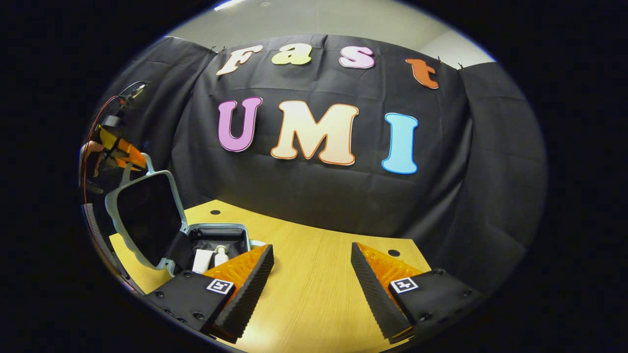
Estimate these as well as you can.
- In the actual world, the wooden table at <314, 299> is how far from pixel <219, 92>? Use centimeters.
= 119.4
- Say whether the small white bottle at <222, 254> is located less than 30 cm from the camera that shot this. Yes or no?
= No.
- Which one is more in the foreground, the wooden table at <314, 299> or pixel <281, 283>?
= wooden table at <314, 299>
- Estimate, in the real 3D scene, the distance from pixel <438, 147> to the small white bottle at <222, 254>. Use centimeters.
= 99.7
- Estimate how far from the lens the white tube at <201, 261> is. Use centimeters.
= 31.4
